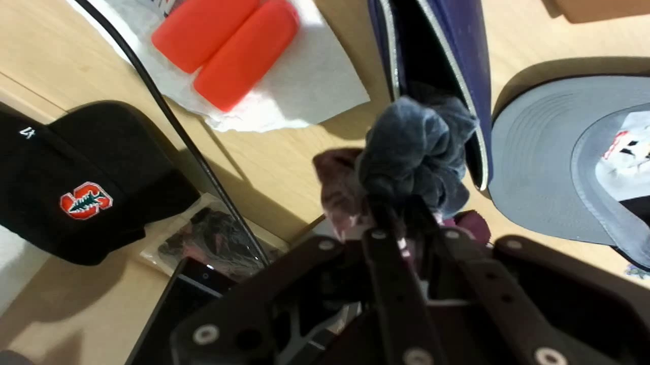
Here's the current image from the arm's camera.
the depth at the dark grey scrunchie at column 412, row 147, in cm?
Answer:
16.0 centimeters
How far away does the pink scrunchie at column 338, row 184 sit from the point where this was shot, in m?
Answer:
0.182 meters
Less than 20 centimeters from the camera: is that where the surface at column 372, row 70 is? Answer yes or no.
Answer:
no
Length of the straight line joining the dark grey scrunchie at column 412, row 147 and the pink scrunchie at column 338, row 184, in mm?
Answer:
41 millimeters
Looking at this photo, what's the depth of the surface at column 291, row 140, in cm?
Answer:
38.8 centimeters
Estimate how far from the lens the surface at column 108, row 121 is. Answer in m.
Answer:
0.383 meters
